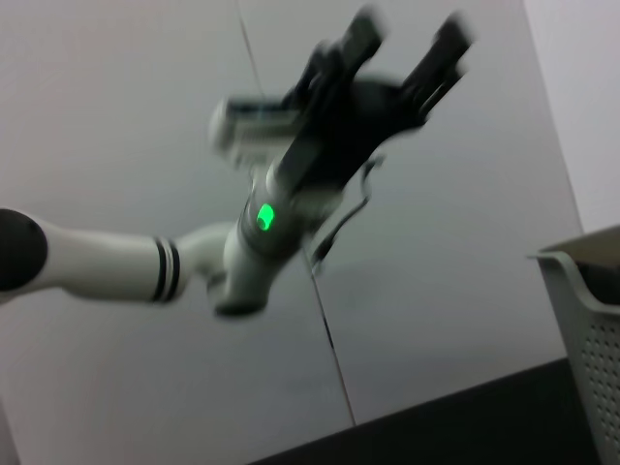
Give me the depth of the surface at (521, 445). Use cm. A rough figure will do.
Approximately 63 cm.

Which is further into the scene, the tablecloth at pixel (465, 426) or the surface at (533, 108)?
I think the surface at (533, 108).

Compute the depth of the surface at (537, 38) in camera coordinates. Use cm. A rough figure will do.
That's 83 cm.

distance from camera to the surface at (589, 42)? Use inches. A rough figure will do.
About 29 in.

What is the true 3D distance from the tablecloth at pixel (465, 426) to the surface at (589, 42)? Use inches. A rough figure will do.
Around 20 in, point to point.

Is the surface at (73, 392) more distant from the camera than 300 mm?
yes

